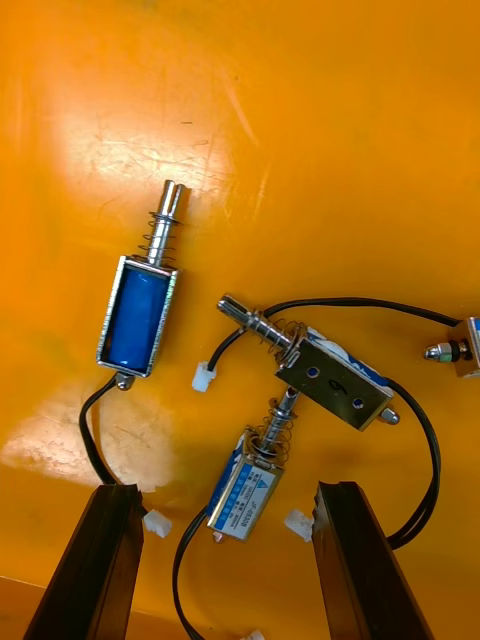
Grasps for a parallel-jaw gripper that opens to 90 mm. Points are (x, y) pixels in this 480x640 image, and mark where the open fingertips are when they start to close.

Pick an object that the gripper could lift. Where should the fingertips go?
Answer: [[88, 268], [217, 308]]

